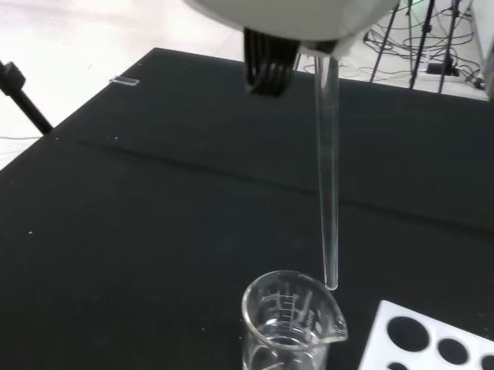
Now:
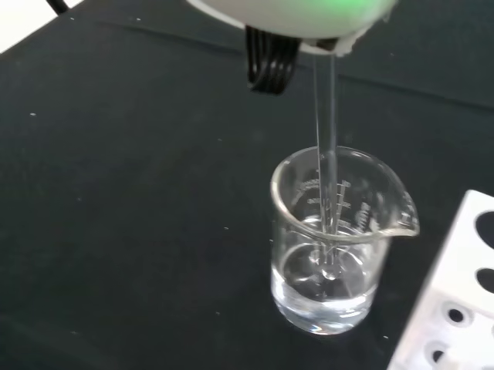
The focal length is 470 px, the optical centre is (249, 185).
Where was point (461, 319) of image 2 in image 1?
out of view
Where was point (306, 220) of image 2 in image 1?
[267, 323]
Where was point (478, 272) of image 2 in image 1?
[389, 365]
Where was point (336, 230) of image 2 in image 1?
[291, 330]
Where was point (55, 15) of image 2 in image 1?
[42, 135]
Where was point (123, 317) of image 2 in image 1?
out of view
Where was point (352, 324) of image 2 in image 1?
out of view
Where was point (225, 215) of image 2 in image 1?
[201, 317]
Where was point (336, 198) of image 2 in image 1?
[290, 306]
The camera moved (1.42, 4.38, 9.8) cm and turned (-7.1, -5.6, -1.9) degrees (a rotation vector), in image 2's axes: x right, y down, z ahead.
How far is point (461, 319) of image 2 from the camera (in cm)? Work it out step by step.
Match in image 1: out of view, so can't triangulate
Depth by eye ≈ 22.3 cm
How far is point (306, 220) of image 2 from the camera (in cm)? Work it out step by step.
Match in image 1: (267, 323)
Lens distortion: small
Without the rotation = (267, 323) rotated by (7.1, 5.6, 1.9) degrees = (309, 264)
Shift in y = 264 - 220 = 44 px
Pixels from centre = 264 - 185 = 79 px
Depth = (focal length · move down - pixels from centre · move ahead) / shift = (470 · 4.38 - 79 · 9.8) / 44 = (2058.6 - 774.2) / 44 = 1284.4 / 44 = 29.2 cm
